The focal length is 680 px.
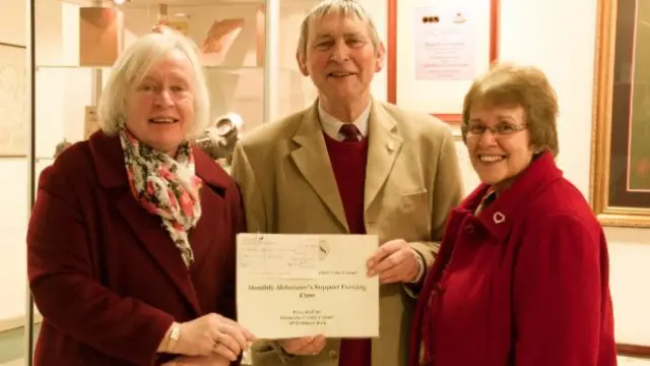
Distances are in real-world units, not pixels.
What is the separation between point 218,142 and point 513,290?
4.97ft

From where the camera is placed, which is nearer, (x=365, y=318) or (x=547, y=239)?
(x=547, y=239)

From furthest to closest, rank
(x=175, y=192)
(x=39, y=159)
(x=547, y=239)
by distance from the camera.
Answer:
(x=39, y=159) → (x=175, y=192) → (x=547, y=239)

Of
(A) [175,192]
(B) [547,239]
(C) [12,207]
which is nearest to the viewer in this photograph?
(B) [547,239]

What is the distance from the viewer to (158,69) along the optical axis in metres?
1.56

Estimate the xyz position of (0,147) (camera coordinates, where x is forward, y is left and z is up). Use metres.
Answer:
(3.45, 1.64, 0.18)

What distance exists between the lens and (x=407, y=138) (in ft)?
6.06

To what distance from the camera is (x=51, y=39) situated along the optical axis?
8.77 ft

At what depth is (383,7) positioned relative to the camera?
303 cm

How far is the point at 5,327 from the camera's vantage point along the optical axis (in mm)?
3438

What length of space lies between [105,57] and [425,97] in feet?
4.46

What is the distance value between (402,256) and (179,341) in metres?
0.56

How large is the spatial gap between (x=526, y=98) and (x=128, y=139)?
89 centimetres

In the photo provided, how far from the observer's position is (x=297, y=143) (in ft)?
5.96

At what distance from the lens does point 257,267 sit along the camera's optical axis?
1566mm

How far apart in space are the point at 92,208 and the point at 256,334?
463 millimetres

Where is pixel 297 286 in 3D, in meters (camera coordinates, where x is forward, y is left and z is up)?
(1.59, 0.06, -0.24)

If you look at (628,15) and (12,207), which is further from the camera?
(12,207)

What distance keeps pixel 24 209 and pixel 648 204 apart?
292cm

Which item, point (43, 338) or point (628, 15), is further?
point (628, 15)

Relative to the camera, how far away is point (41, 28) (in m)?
2.57

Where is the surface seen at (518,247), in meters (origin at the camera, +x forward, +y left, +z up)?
(1.41, -0.40, -0.13)

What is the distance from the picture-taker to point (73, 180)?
4.89 feet
